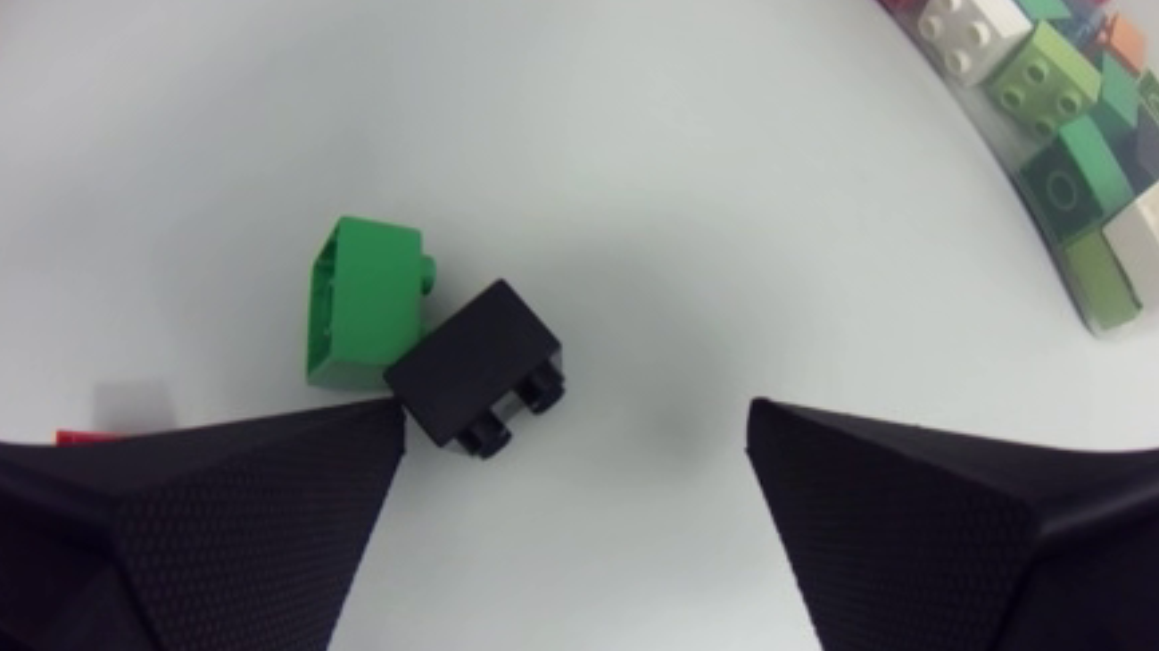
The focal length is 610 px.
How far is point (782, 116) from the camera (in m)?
0.18
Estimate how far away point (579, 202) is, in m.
0.16
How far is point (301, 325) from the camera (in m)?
0.15
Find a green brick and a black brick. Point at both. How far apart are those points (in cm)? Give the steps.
Green brick: pixel (365, 298), depth ≈ 11.8 cm
Black brick: pixel (475, 371), depth ≈ 11.5 cm
Offset in the image plane ≈ 2.7 cm
Depth offset = 11.8 − 11.5 = 0.3 cm
Straight-line distance = √(offset in the image plane² + depth offset²) = √(2.7² + 0.3²) = 2.7 cm
